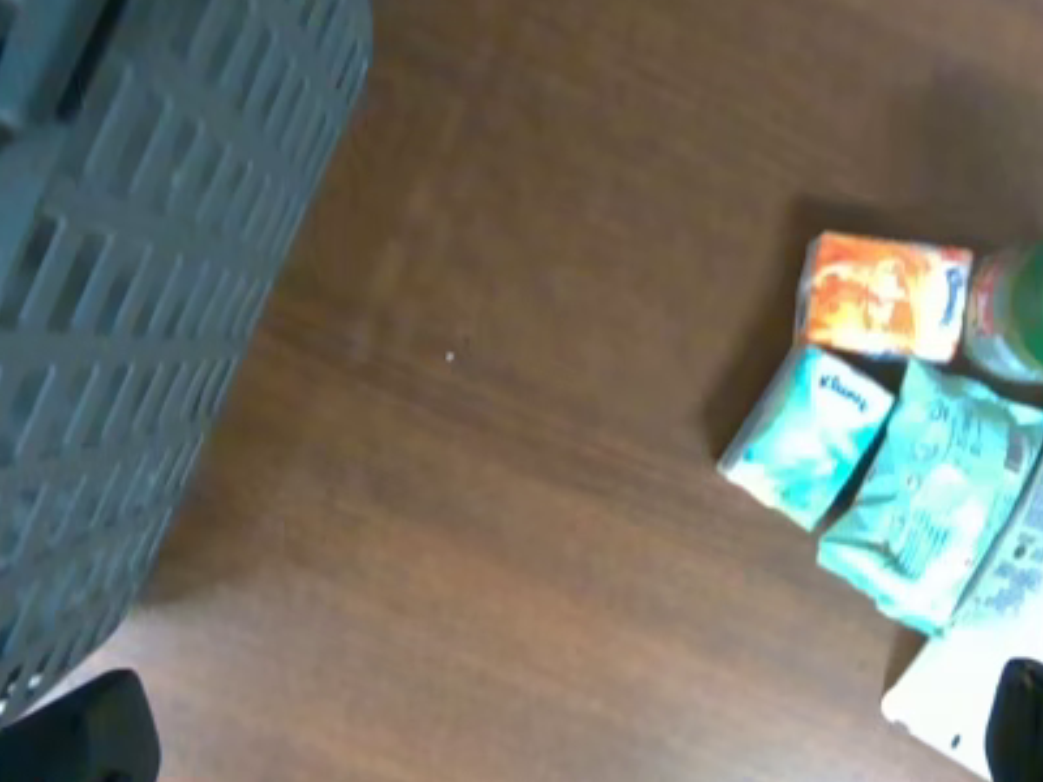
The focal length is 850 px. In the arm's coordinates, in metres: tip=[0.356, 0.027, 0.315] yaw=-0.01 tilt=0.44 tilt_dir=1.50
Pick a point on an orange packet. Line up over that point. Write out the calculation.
Orange packet: at (880, 306)
Spot straight below the gripper: (557, 473)
Offset right in the image: about 0.149 m
Offset up in the image: about 0.082 m
Image right, in the arm's axes = (cos(yaw), sin(yaw)) = (cos(-0.01), sin(-0.01)) = (1.000, -0.010)
Image up, in the arm's axes = (-sin(yaw), cos(yaw)) = (0.010, 1.000)
Move = offset right * image right + offset up * image up = 0.149 * (1.000, -0.010) + 0.082 * (0.010, 1.000) = (0.150, 0.081) m
Target = tip + move = (0.356, 0.027) + (0.150, 0.081) = (0.506, 0.108) m
Distance to move = sqrt(0.150^2 + 0.081^2) = 0.170 m
Lined up to begin with (within 0.02 m)? 0.170 >= 0.02, so no
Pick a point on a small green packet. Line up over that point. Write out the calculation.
Small green packet: at (908, 540)
Spot straight below the gripper: (557, 473)
Offset right in the image: about 0.159 m
Offset up in the image: about -0.025 m
Image right, in the arm's axes = (cos(yaw), sin(yaw)) = (cos(-0.01), sin(-0.01)) = (1.000, -0.010)
Image up, in the arm's axes = (-sin(yaw), cos(yaw)) = (0.010, 1.000)
Move = offset right * image right + offset up * image up = 0.159 * (1.000, -0.010) + (-0.025) * (0.010, 1.000) = (0.159, -0.027) m
Target = tip + move = (0.356, 0.027) + (0.159, -0.027) = (0.515, 0.000) m
Distance to move = sqrt(0.159^2 + (-0.027)^2) = 0.161 m
Lined up to begin with (within 0.02 m)? 0.161 >= 0.02, so no
